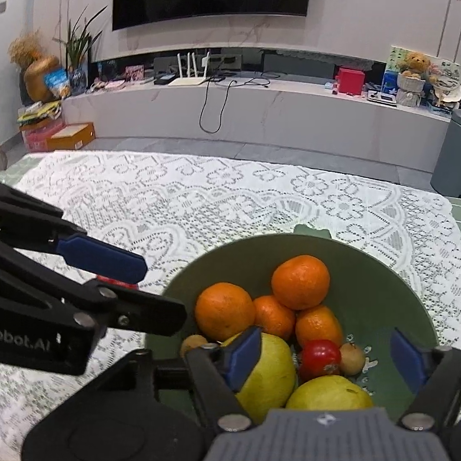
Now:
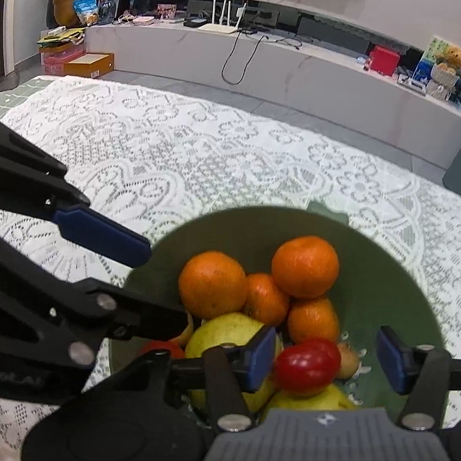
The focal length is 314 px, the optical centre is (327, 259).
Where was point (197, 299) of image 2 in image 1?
[212, 323]
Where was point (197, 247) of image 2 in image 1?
[205, 282]
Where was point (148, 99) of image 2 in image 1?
[137, 162]
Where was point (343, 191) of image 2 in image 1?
[329, 213]
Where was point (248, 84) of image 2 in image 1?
[227, 130]
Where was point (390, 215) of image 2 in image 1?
[376, 225]
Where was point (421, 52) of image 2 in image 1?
[383, 64]
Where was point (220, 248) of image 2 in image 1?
[225, 279]
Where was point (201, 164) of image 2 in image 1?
[197, 213]
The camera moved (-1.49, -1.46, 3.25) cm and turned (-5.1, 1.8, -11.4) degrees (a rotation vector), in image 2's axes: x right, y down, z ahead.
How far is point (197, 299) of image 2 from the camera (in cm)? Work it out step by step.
Same point in image 1: (212, 323)
Lens distortion: too large to triangulate
Estimated depth ≈ 18.5 cm
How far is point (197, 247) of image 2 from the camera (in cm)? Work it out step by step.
Same point in image 1: (205, 282)
Lens distortion: too large to triangulate
Estimated depth ≈ 19.8 cm
